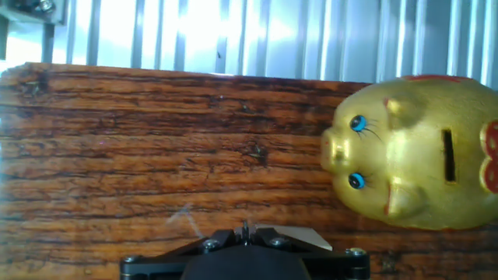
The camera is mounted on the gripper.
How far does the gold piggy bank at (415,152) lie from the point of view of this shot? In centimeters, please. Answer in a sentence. That's 25 centimetres.
